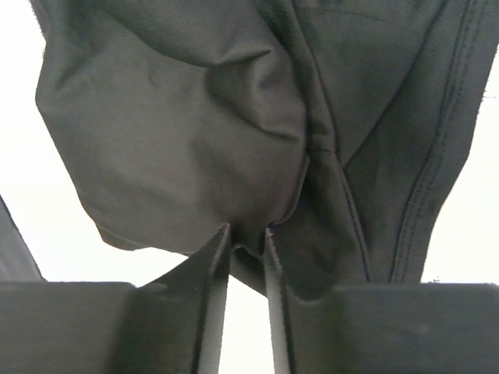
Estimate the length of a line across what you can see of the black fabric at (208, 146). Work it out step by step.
Actual size: about 21.6 cm
Edges: (56, 146), (468, 146)
Apparent size = 468 - 56 = 412 px
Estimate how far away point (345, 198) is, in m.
0.148
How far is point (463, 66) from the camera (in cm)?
12.5
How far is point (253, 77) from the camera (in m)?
0.135
